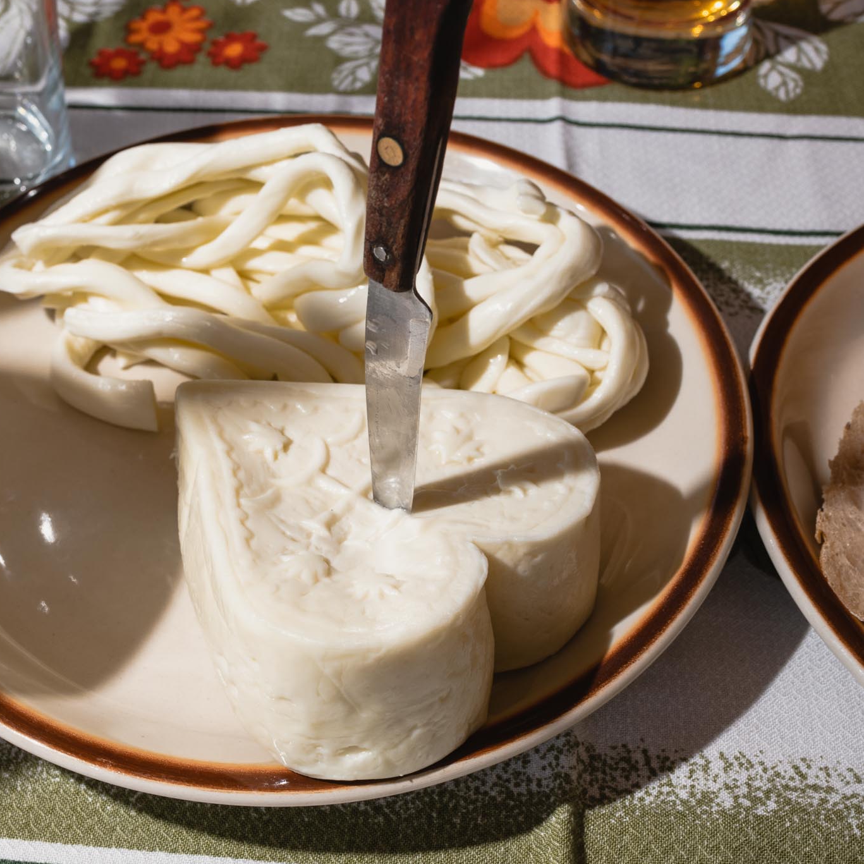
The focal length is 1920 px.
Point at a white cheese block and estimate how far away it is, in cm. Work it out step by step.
Position in the image: (368, 574)
Opposite edges: (185, 564), (596, 567)
Apparent size = √((596 − 185)² + (567 − 564)²) = 411 px
Physical size ≈ 11.0 cm
Distance = focal length × physical size ÷ apparent size = 1920 × 11.0 ÷ 411 = 51.4 cm
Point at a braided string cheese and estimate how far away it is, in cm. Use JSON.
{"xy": [302, 280], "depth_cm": 61.2}
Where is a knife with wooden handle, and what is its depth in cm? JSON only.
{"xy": [413, 163], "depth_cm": 46.1}
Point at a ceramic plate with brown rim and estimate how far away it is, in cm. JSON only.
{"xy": [98, 536], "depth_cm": 57.7}
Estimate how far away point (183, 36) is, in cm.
81.7
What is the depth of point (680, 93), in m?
0.778
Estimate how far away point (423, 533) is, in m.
0.514
